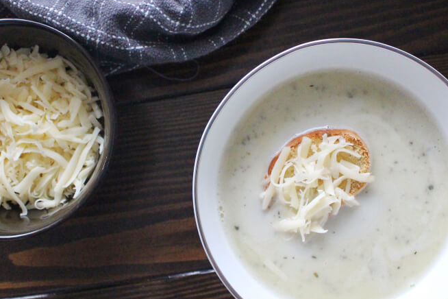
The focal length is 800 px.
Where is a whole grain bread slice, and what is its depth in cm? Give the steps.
Location: (349, 139)
Opposite edges: (289, 140), (370, 160)
Span in pixels = sqrt((370 - 289)^2 + (160 - 140)^2) = 83 px
Real span ≈ 5.0 cm
Distance from the camera = focal length * real span / span in pixels = 800 * 5.0 / 83 = 48.2 cm
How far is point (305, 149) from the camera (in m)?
0.48
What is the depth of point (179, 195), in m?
0.51
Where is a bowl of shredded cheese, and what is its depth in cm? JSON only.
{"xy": [7, 128], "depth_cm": 47.6}
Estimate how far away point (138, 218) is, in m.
0.51
